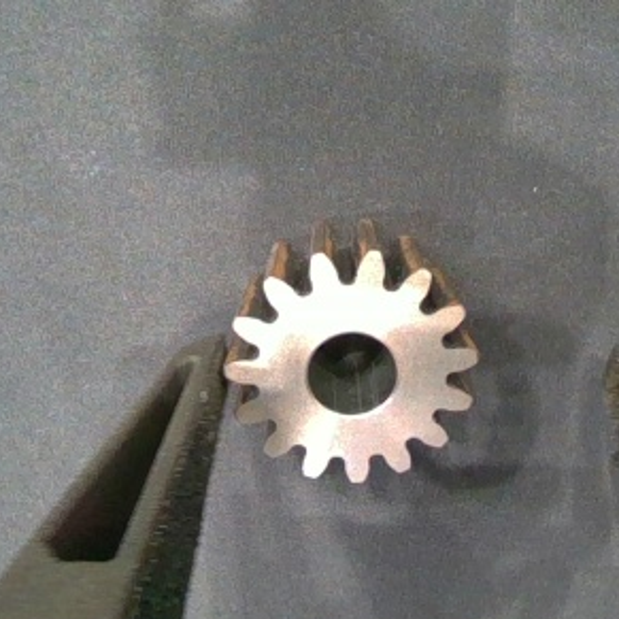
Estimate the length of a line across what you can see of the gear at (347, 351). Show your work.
Real size ≈ 3.8 cm
Endpoints: (250, 292), (440, 409)
Apparent size = √((440 - 250)² + (409 - 292)²) = 223 px
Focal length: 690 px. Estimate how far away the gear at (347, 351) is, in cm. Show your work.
Depth = focal length × real size / apparent size = 690 × 3.8 / 223 = 11.8 cm
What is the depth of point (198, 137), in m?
0.121
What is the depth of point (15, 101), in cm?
11.7
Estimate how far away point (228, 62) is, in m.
0.116
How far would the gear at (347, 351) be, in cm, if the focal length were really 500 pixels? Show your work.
Depth = focal length × real size / apparent size = 500 × 3.8 / 223 = 8.5 cm
